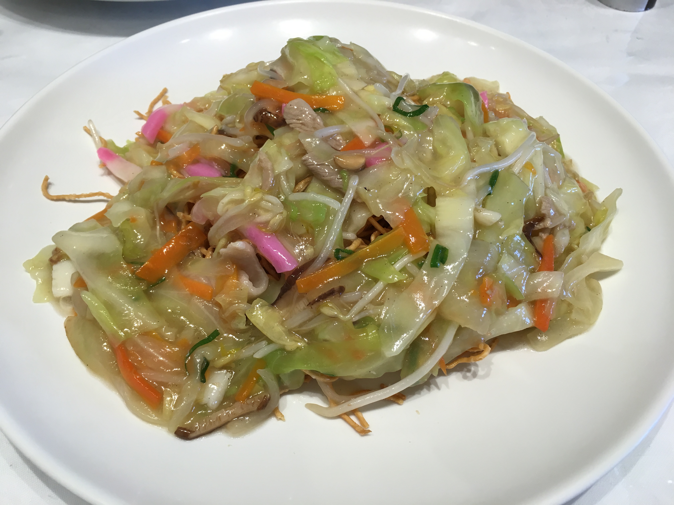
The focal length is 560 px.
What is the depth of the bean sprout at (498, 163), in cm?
21.3
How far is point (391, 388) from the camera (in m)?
0.171
